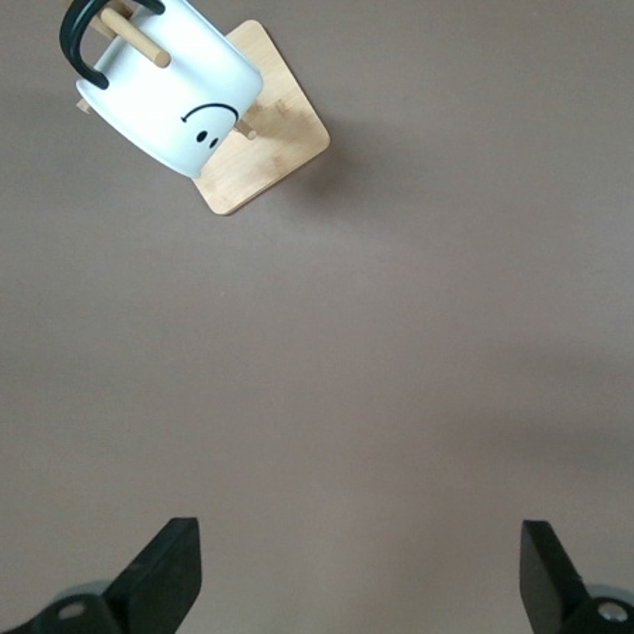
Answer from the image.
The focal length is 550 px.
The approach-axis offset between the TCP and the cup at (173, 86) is 20 cm.
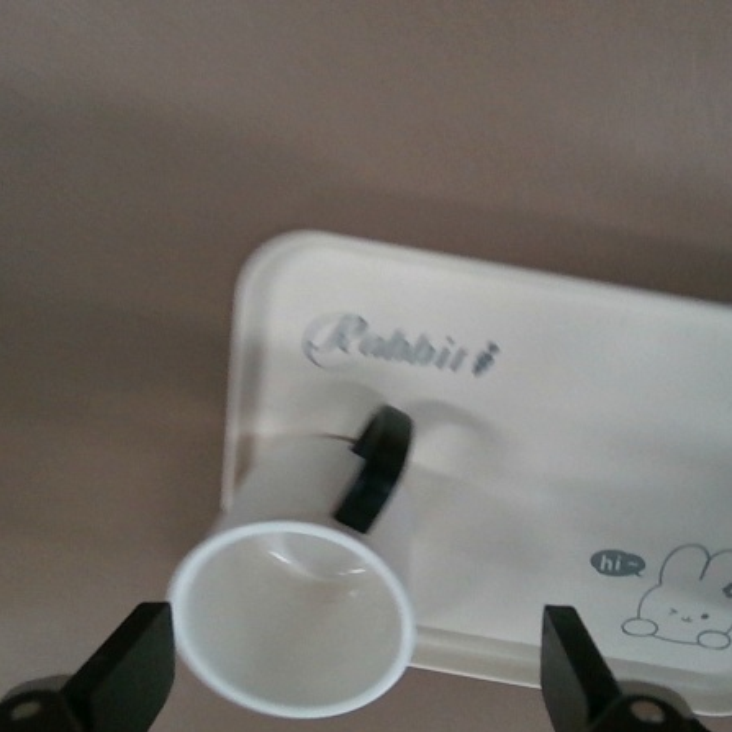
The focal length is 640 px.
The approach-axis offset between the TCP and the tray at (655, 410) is 13 cm.
